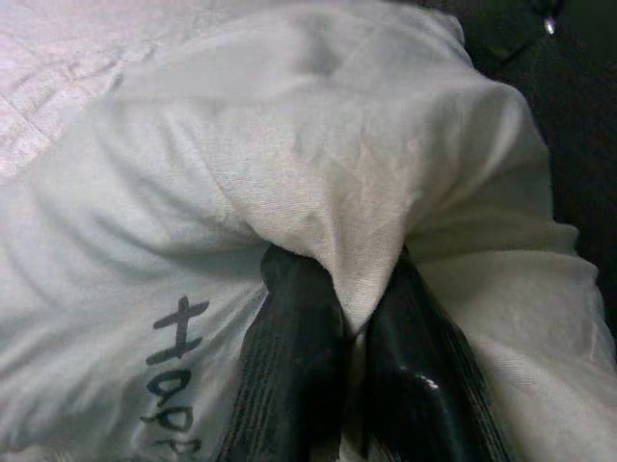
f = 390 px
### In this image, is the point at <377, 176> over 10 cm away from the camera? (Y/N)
N.

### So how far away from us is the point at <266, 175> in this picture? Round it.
~8 cm.

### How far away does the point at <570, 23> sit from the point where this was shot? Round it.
~32 cm.

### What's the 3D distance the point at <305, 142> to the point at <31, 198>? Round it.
~9 cm.

